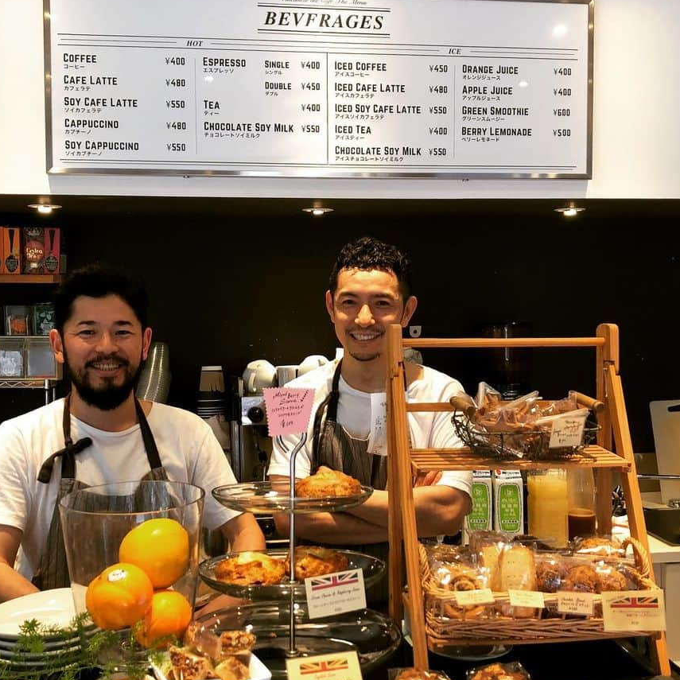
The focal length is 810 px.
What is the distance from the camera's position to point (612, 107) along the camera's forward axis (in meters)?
2.83

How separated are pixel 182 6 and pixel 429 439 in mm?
1597

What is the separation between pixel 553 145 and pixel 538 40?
0.36 metres

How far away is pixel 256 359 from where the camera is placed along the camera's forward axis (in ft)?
11.0

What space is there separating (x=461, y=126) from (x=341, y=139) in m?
0.41

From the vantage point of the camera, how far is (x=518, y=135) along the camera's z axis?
9.15ft

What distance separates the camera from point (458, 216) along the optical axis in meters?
3.41

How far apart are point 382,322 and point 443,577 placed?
0.91 meters

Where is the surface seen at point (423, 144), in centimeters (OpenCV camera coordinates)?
(28, -66, 275)

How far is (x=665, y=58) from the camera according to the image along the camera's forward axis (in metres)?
2.85

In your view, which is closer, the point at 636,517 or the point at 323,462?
the point at 636,517

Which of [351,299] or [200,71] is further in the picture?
[200,71]

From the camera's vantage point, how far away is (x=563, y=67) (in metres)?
2.79

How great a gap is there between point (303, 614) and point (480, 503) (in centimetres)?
165

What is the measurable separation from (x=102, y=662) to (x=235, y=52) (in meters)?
2.05

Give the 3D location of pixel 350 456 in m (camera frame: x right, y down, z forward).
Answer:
(0.03, 0.32, 2.22)

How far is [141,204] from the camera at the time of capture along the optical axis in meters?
2.87

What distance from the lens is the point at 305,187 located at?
271 centimetres

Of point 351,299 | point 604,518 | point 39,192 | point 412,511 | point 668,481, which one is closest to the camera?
point 412,511

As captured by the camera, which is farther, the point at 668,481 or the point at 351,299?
the point at 668,481

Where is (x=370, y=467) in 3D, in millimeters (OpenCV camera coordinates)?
(82, 347, 2198)

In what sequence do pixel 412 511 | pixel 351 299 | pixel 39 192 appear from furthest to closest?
pixel 39 192
pixel 351 299
pixel 412 511

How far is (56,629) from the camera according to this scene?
1264 millimetres
